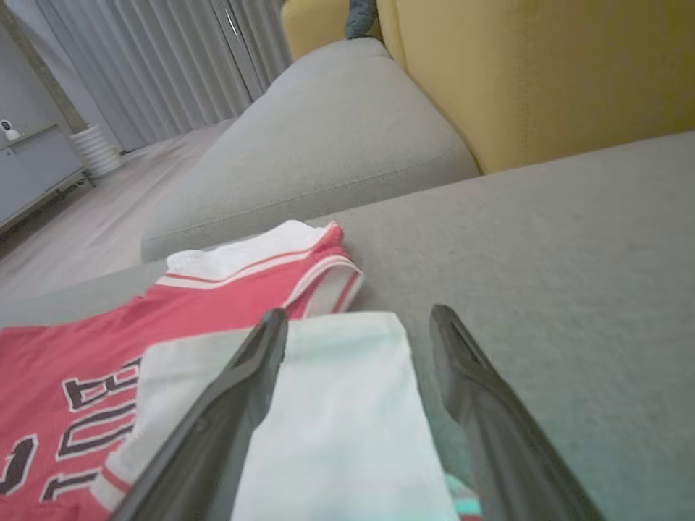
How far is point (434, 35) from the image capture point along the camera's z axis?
69.8cm

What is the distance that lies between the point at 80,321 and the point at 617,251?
14.99 inches

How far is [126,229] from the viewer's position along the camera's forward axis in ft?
5.778

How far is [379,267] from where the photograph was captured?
0.784 feet

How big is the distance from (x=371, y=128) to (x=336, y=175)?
133mm

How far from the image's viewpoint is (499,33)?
15.76 inches

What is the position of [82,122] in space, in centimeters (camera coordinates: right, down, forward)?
(-225.4, -117.1, 310.3)

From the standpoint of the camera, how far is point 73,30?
316.5cm

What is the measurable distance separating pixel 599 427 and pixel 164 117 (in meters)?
4.177

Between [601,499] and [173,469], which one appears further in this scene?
[601,499]

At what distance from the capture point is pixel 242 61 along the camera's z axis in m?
3.339

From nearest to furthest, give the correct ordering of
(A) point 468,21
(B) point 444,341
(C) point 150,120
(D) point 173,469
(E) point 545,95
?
(D) point 173,469
(B) point 444,341
(E) point 545,95
(A) point 468,21
(C) point 150,120

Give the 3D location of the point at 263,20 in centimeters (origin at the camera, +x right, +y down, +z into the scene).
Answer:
(-71.8, -204.2, 318.2)

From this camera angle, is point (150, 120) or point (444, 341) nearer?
point (444, 341)

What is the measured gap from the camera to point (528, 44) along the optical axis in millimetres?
378

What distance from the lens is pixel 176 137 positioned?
3.659 meters

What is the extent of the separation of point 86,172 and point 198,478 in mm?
3538

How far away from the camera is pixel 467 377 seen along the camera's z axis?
3.11 inches

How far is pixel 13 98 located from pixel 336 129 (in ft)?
10.968

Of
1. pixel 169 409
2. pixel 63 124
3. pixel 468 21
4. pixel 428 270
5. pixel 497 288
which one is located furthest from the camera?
pixel 63 124

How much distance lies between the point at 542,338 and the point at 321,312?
110mm

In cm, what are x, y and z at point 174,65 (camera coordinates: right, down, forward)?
(-155.9, -175.3, 333.8)

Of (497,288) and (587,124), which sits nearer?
(497,288)
